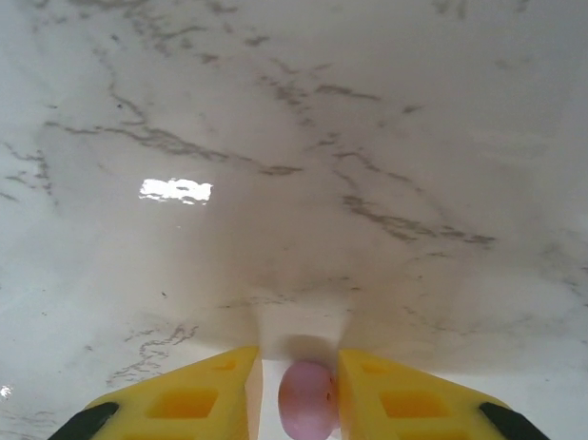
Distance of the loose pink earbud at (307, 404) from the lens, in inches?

3.5 in

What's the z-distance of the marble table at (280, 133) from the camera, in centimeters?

6.4 cm

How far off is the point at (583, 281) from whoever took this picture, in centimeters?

7.2 cm

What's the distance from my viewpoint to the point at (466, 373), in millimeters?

91 mm

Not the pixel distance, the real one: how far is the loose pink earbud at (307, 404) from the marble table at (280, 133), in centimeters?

6.3 cm

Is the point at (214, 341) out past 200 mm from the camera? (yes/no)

no

